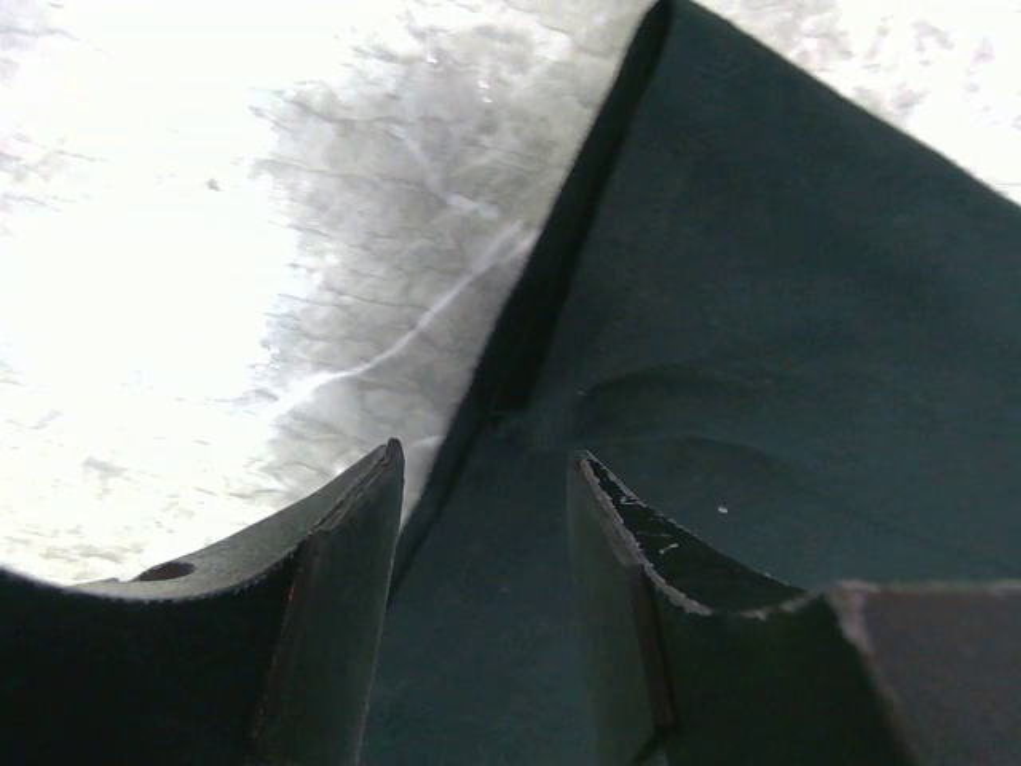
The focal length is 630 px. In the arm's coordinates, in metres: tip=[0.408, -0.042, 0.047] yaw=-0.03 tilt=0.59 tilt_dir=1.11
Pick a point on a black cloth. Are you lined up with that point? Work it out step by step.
Black cloth: pixel (763, 311)
Going straight down, the gripper lands at: (457, 409)
Offset right in the image: about 0.090 m
Offset up in the image: about 0.027 m
Image right, in the arm's axes = (cos(yaw), sin(yaw)) = (cos(-0.03), sin(-0.03)) = (1.000, -0.030)
Image up, in the arm's axes = (-sin(yaw), cos(yaw)) = (0.030, 1.000)
Move = offset right * image right + offset up * image up = 0.090 * (1.000, -0.030) + 0.027 * (0.030, 1.000) = (0.091, 0.024) m
Goal = tip + move = (0.408, -0.042) + (0.091, 0.024) = (0.499, -0.018) m
Distance to move = sqrt(0.091^2 + 0.024^2) = 0.094 m
Lined up (within 0.02 m)? 0.094 >= 0.02, so no
